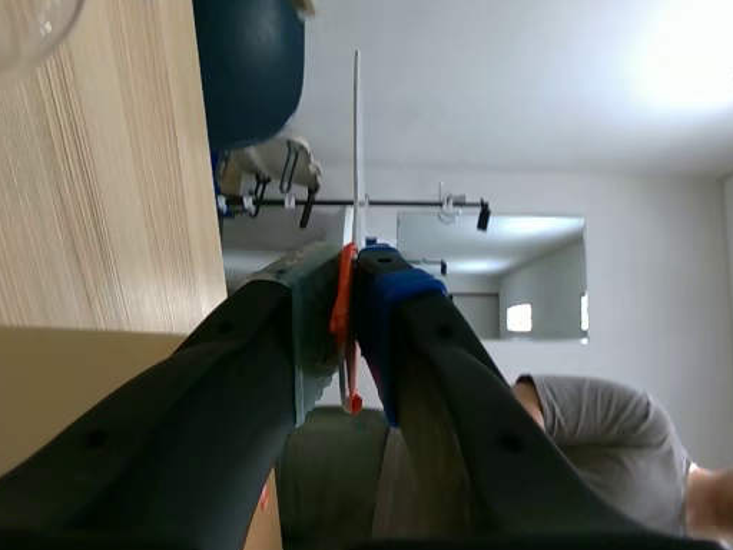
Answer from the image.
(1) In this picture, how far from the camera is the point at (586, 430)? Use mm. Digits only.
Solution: 839
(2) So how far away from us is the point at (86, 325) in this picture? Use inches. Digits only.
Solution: 12.8
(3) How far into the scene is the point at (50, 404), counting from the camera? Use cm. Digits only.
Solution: 17.1
